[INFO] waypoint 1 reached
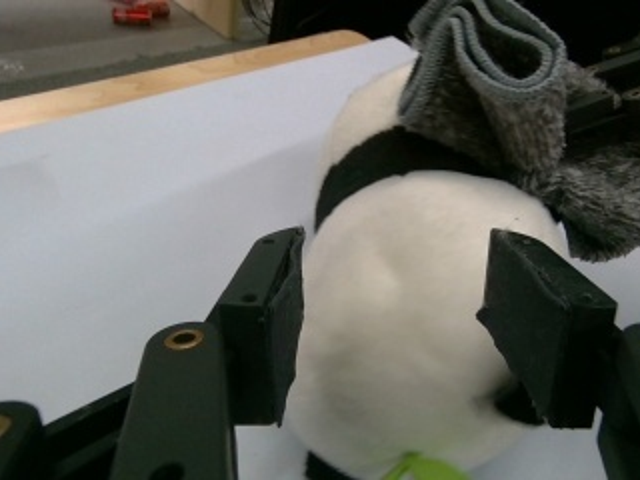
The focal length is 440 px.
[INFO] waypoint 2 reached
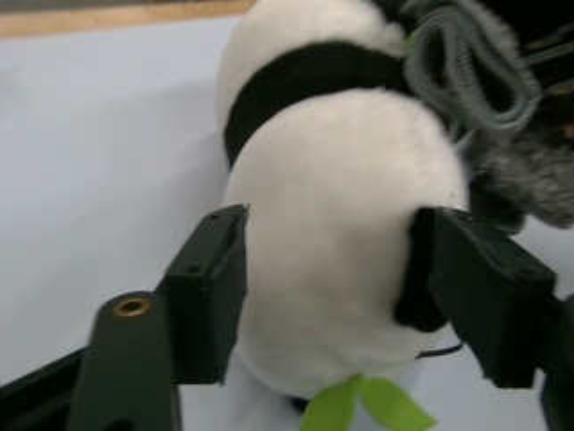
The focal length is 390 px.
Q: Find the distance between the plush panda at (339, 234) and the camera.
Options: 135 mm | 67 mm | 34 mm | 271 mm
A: 135 mm
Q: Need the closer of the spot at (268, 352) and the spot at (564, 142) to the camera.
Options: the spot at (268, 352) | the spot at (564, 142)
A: the spot at (268, 352)
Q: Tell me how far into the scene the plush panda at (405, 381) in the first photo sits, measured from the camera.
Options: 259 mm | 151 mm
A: 151 mm
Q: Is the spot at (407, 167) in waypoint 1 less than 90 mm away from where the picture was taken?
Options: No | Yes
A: No
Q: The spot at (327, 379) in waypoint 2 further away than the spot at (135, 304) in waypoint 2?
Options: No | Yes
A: Yes
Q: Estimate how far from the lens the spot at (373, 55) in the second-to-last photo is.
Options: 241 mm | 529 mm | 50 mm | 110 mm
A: 529 mm
